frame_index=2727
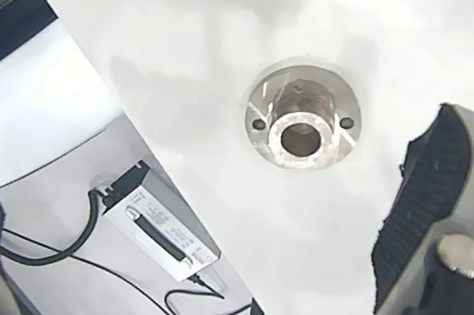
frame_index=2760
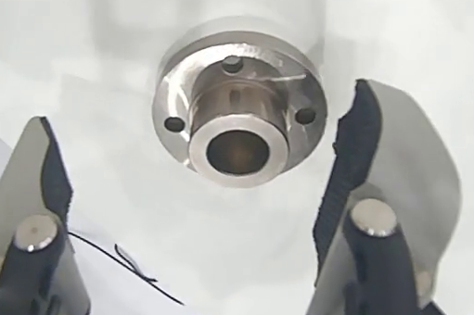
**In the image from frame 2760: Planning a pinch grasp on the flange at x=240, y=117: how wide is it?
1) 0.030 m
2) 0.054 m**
2) 0.054 m

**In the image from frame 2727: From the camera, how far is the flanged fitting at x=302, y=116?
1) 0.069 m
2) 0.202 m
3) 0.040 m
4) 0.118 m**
2) 0.202 m

